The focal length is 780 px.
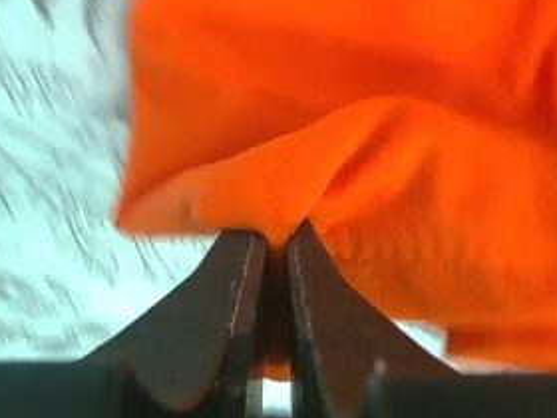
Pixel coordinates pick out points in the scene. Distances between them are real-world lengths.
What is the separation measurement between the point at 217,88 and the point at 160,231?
4.2 centimetres

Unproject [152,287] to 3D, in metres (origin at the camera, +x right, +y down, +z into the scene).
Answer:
(-0.042, 0.026, 0.266)

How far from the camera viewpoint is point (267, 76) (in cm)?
21.1

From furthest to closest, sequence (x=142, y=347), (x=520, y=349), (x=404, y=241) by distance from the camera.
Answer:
(x=520, y=349), (x=404, y=241), (x=142, y=347)

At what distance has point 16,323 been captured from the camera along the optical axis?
0.264 m

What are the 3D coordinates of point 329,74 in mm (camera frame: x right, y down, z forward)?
(14, -38, 216)

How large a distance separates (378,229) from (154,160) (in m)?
0.064

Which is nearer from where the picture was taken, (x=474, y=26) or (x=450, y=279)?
(x=450, y=279)

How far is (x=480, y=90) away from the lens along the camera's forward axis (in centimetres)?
23.2

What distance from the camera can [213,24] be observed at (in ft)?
0.679

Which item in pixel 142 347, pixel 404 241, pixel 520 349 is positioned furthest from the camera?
pixel 520 349

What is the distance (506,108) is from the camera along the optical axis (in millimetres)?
237

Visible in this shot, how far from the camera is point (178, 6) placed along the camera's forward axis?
204mm

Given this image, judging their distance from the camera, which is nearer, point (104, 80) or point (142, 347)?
point (142, 347)

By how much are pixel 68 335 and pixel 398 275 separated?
131 millimetres

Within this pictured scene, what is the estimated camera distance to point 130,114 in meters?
0.226

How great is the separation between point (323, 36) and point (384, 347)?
0.142m

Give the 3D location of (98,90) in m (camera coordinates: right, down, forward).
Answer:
(-0.051, -0.034, 0.220)

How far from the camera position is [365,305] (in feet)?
0.326

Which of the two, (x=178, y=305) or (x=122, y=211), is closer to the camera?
(x=178, y=305)

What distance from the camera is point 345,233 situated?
0.601 ft
